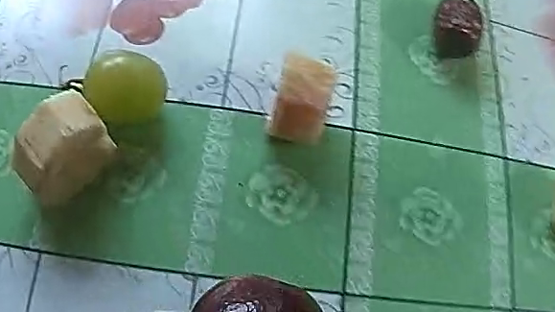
Quick check: width of the green grape at (124,84)? Round it.

3 cm

I'd like the distance from the camera to the green grape at (124,84). Round it.

18 cm

